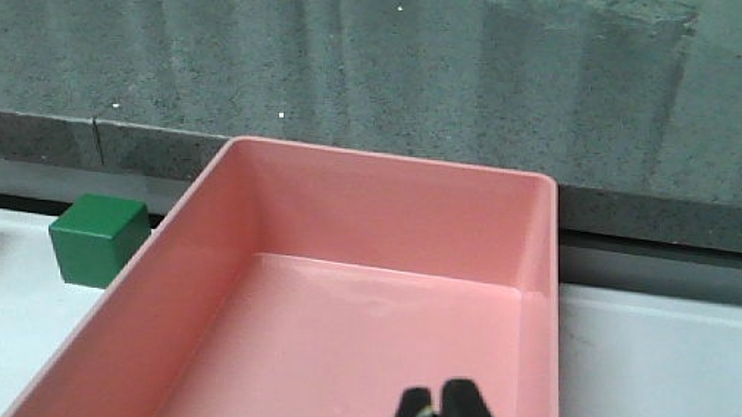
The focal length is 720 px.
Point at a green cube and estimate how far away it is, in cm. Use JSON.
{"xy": [97, 235], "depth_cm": 50.3}
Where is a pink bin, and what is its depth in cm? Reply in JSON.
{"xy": [316, 281], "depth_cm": 54.5}
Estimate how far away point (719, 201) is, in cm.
51.6
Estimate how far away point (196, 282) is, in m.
0.468
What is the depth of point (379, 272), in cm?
56.1
